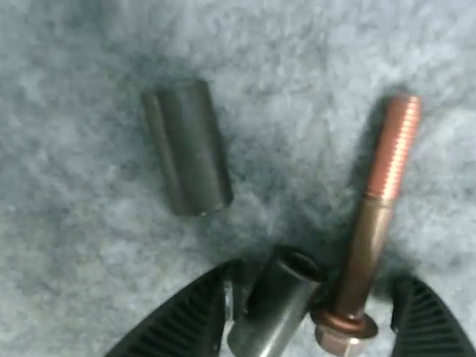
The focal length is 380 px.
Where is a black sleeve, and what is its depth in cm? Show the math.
Position in the image: (276, 307)
Edges: (251, 293), (299, 323)
Apparent span = sqrt((299 - 251)**2 + (323 - 293)**2) = 57 px
True span ~ 1.8 cm
Depth = focal length * true span / apparent span = 380 * 1.8 / 57 = 12.0 cm
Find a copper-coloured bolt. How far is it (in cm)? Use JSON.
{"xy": [374, 226], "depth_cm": 11.3}
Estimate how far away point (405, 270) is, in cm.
12.6
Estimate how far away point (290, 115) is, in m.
0.11
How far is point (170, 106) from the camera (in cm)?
10.4
